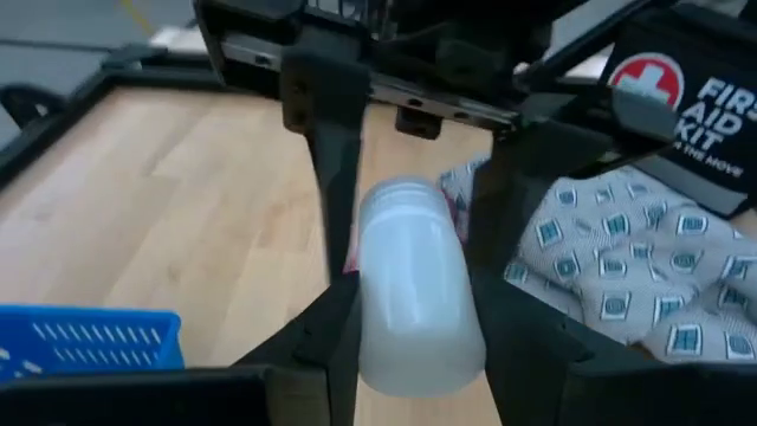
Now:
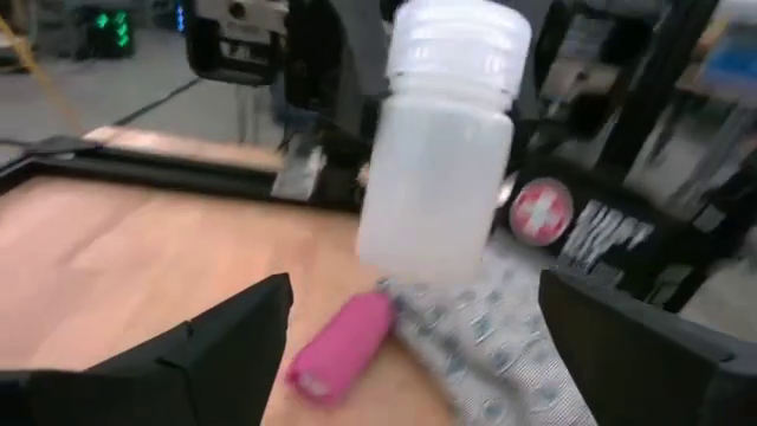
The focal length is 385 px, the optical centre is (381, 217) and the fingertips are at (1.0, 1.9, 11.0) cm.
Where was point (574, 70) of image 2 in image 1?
out of view
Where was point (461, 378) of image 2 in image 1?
[522, 283]
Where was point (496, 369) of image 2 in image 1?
[559, 278]
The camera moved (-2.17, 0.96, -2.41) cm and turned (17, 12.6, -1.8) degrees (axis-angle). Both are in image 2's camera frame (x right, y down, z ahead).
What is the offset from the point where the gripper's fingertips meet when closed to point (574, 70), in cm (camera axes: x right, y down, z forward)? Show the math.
Match in image 1: out of view, so can't triangulate
Depth: about 15.7 cm
Right of the camera = (x - centre x) * depth / focal length = (574 - 381) * 15.7 / 385 = 7.9 cm
Down from the camera = (y - centre y) * depth / focal length = (70 - 217) * 15.7 / 385 = -6.0 cm
From the fingertips = (right, down, depth) - fingertips = (7.9, -6.0, 15.7) - (1.0, 1.9, 11.0) = (6.9, -7.9, 4.7) cm
Would closing now pinch that exact spot? no
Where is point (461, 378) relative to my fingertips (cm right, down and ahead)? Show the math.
Match in image 1: (522, 283)
Lens distortion: small
Corrected for the turn = (522, 283) rotated by (-17, -12.6, 1.8) degrees = (436, 407)
Parallax in y = 407 - 378 = 29 px
Pixels from centre = 407 - 217 = 190 px
Depth = (focal length * move down - pixels from centre * move ahead) / parallax = (385 * 0.96 - 190 * (-2.41)) / 29 = (369.6 - (-457.9)) / 29 = 827.5 / 29 = 28.5 cm
Right of the camera = (x - centre x) * depth / focal length = (461 - 381) * 28.5 / 385 = 5.9 cm
Down from the camera = (y - centre y) * depth / focal length = (378 - 217) * 28.5 / 385 = 11.9 cm
From the fingertips = (right, down, depth) - fingertips = (5.9, 11.9, 28.5) - (1.0, 1.9, 11.0) = (4.9, 10.0, 17.5) cm
Would closing now pinch that exact spot? no
